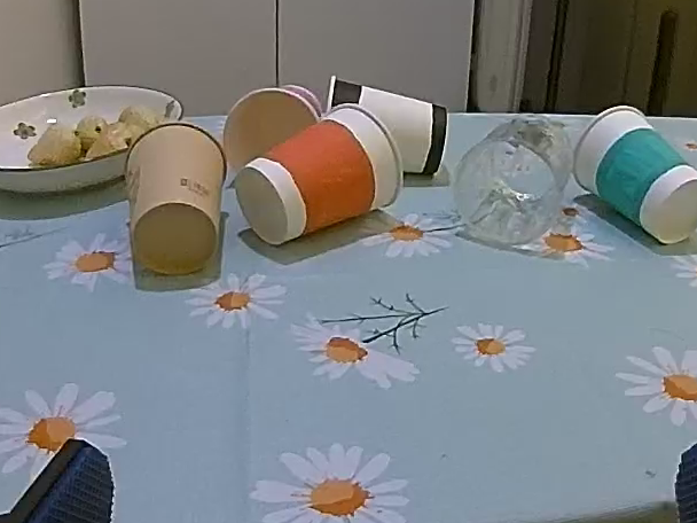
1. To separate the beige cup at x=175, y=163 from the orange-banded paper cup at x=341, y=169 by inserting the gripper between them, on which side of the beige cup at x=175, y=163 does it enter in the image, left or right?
Right
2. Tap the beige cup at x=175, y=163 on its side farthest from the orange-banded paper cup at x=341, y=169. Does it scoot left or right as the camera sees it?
Right
